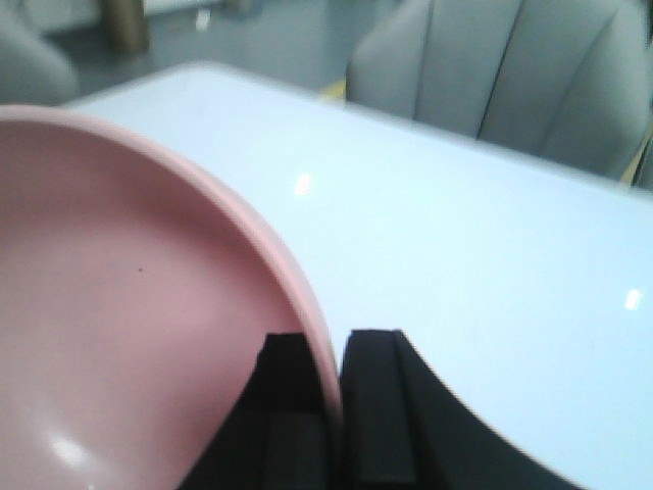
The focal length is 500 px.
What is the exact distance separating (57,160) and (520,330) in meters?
0.38

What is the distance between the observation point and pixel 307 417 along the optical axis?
8.4 cm

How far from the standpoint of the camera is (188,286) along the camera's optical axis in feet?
0.47

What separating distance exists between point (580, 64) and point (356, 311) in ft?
2.00

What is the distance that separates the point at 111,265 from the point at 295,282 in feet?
0.24

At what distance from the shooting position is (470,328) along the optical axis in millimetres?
409

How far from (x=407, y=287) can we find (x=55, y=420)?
1.085 ft

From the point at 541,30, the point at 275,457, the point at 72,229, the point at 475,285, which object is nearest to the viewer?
the point at 275,457

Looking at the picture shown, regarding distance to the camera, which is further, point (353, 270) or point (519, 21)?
point (519, 21)

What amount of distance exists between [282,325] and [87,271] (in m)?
0.06

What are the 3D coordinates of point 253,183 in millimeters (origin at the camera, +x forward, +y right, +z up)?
(568, -79, 57)

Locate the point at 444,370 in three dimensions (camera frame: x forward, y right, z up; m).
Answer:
(0.377, 0.090, -0.102)

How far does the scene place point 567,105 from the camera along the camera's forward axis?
0.80 metres

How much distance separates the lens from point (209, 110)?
0.72 metres

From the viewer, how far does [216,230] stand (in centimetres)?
13.1

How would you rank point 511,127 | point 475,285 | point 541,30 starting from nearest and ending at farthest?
point 475,285 → point 541,30 → point 511,127

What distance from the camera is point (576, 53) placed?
0.79 m

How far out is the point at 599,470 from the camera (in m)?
0.32

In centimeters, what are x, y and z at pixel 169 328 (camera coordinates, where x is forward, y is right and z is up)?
(14.8, -4.5, -2.8)

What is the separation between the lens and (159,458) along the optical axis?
5.97 inches

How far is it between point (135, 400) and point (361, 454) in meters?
0.10

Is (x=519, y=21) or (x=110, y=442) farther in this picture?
(x=519, y=21)

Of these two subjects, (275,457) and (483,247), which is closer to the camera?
(275,457)
